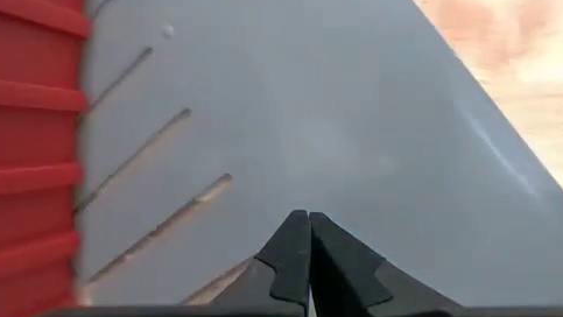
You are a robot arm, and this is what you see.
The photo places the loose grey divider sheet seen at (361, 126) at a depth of 14.4 centimeters.
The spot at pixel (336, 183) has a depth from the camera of 14.8 centimeters.
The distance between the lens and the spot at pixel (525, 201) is 12.8 centimeters.
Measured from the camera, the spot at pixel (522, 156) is 12.8 centimeters away.
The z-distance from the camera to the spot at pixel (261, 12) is 15.6 centimeters.
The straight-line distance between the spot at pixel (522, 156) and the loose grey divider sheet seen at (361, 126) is 5.4 centimeters.
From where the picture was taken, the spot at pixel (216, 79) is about 16.4 centimeters away.
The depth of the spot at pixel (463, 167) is 13.4 centimeters.
